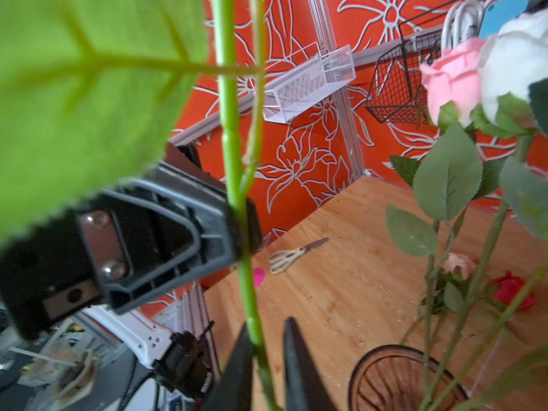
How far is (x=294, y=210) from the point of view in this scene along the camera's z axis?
881mm

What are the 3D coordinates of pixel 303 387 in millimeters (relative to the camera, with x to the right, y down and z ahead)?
(8, 45, 62)

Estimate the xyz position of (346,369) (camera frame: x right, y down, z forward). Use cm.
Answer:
(13.3, 28.1, 43.5)

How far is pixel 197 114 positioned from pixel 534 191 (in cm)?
67.5

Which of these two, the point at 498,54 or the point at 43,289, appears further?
the point at 498,54

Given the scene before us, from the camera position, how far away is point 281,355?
0.50 m

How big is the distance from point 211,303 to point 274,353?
0.901ft

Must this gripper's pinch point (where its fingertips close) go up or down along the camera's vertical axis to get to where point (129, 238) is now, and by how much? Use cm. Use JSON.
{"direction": "up", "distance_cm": 3.5}

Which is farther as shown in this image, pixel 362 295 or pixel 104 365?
pixel 104 365

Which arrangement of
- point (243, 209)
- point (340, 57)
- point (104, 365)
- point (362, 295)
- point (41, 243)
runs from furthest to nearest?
point (104, 365) → point (340, 57) → point (362, 295) → point (41, 243) → point (243, 209)

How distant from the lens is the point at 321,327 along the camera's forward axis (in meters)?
0.51

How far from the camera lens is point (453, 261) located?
462mm

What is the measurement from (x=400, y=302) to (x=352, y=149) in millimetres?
562

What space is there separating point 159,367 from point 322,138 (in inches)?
30.03

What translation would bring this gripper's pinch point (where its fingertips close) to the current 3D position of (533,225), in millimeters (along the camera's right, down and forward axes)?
(137, -38, 27)

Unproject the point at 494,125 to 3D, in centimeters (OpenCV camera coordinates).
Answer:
(13.9, -4.8, 14.6)

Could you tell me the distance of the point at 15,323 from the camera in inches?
3.45

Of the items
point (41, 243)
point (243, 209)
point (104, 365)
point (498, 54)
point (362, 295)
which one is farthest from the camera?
point (104, 365)

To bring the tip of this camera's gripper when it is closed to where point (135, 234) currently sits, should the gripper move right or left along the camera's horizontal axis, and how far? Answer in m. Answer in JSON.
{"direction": "left", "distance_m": 0.055}

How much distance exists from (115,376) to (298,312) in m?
0.54

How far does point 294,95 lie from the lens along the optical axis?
620 millimetres

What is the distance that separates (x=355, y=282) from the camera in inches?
22.20

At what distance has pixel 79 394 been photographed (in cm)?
64.3

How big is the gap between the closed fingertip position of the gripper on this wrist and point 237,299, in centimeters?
62.3

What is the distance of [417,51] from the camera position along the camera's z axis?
51.5cm

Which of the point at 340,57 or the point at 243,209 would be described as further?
the point at 340,57

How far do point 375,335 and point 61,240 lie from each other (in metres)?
0.51
